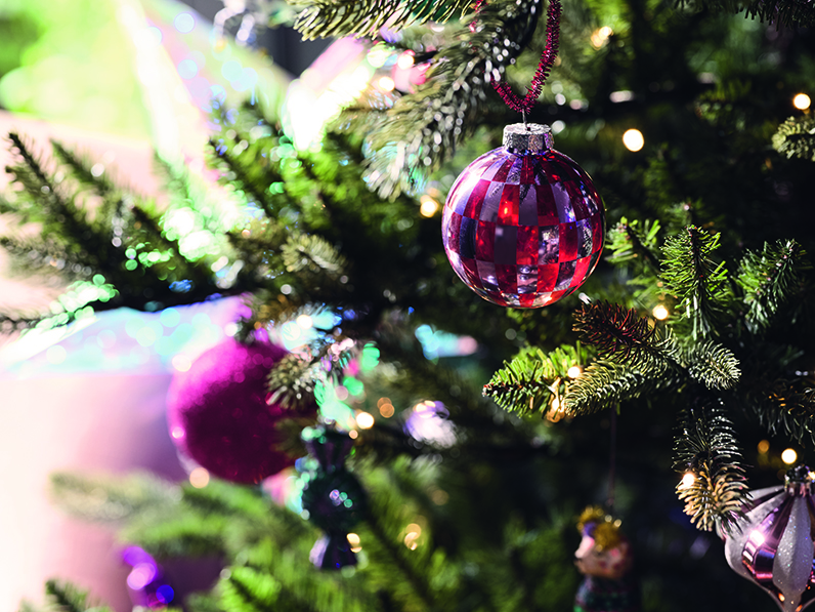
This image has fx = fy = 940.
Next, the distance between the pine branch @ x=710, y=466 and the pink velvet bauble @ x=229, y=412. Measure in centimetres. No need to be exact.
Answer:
30
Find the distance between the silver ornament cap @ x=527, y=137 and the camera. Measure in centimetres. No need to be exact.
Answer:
43
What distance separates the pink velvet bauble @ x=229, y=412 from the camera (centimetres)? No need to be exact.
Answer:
59
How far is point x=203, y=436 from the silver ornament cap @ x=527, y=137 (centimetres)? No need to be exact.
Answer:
29
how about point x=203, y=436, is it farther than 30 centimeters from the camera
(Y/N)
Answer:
Y
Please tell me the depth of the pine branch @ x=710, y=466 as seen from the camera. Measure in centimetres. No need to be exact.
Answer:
40
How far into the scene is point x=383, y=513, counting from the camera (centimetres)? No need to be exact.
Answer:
67
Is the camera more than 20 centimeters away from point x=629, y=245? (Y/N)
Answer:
Y
